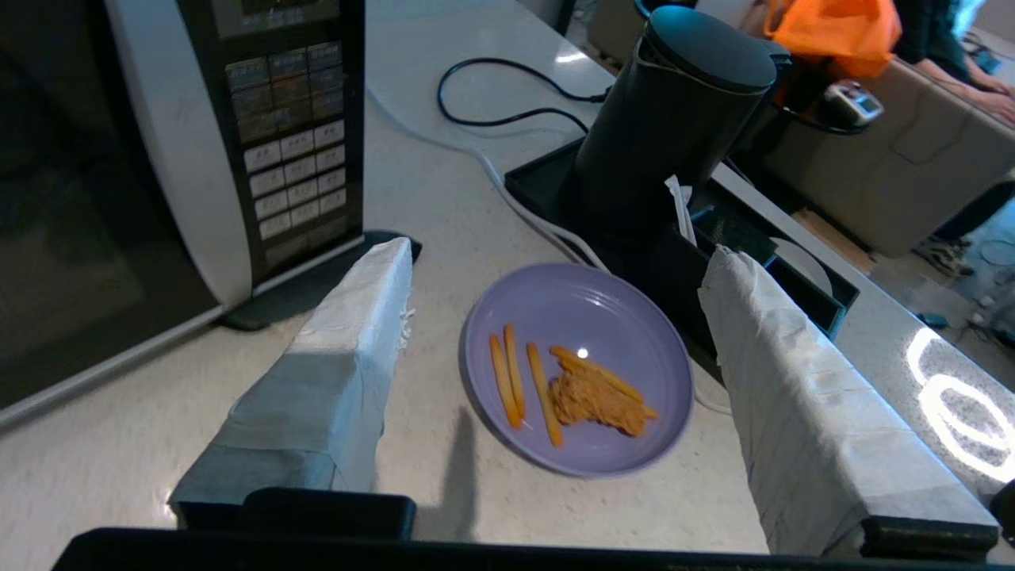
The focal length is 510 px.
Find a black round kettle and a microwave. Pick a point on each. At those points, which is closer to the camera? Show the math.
Black round kettle: at (699, 74), depth ≈ 38.8 cm
Microwave: at (181, 101), depth ≈ 22.5 cm
Depths: 22.5 < 38.8
Closer: microwave
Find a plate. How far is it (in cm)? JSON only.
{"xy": [572, 308], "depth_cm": 45.4}
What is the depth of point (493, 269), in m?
0.483
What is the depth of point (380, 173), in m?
0.530
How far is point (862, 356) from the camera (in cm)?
53.7
